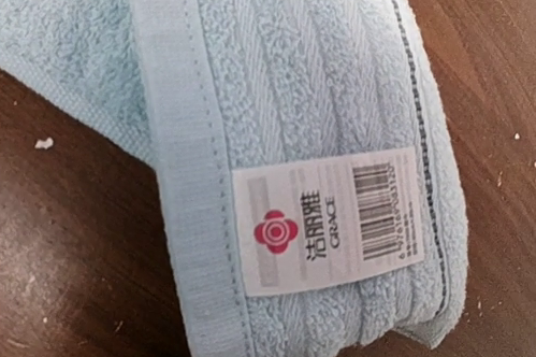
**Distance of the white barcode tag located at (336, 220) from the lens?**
7.9 centimeters.

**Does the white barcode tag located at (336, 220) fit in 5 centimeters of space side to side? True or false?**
True.

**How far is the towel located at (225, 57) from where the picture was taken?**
7.8 centimeters.

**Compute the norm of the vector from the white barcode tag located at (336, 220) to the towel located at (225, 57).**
4.4 centimeters.

